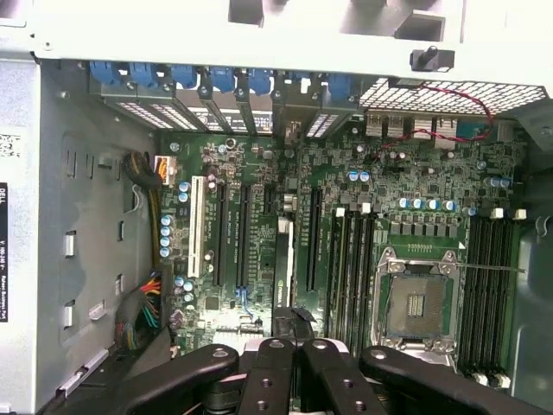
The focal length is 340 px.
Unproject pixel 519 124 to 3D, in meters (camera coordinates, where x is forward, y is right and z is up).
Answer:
(0.269, 0.195, 0.069)

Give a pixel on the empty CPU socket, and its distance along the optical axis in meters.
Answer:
(419, 305), 0.304 meters

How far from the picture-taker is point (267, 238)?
0.988 feet

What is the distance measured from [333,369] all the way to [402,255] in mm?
234

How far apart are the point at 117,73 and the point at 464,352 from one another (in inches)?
13.74

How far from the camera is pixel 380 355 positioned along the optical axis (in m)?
0.099

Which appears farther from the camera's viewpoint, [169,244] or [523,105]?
[169,244]

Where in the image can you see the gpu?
(282, 268)

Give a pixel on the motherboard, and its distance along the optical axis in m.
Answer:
(258, 172), 0.299 m

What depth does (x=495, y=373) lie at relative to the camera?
299 mm

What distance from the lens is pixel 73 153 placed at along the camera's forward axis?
0.586ft

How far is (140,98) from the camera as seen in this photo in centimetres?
19.1

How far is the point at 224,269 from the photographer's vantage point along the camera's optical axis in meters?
0.299

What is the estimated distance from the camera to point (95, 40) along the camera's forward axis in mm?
146

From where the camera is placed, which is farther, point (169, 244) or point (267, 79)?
point (169, 244)

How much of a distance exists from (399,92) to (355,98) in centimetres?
4.5

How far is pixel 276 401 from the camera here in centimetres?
7.5

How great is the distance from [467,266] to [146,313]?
26.8 centimetres

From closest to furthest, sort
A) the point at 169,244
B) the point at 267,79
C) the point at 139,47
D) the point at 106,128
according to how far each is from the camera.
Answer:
1. the point at 139,47
2. the point at 267,79
3. the point at 106,128
4. the point at 169,244

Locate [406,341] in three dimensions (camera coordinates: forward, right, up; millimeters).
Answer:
(304, 118, -117)
